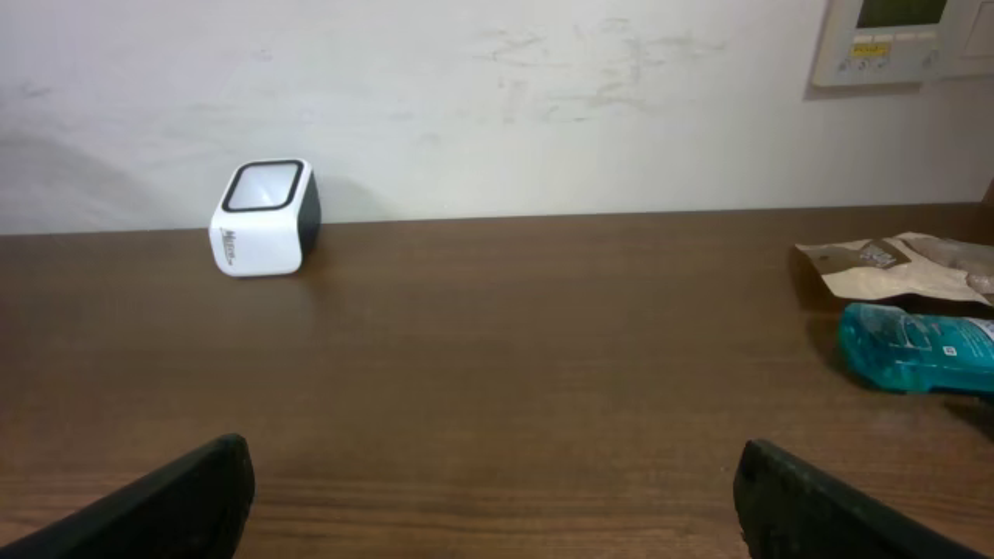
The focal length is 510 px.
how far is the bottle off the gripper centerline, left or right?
right by 27.2 centimetres
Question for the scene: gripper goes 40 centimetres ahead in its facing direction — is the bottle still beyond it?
nope
